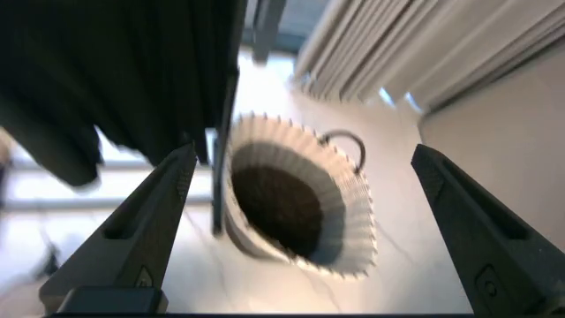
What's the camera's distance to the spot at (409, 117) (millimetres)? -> The depth is 1558 mm.
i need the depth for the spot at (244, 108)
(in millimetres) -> Depth: 1284 mm.
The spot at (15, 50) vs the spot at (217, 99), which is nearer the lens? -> Should be the spot at (15, 50).
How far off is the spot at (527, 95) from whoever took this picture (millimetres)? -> Roughly 1129 mm from the viewpoint.
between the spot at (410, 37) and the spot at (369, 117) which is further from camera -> the spot at (369, 117)
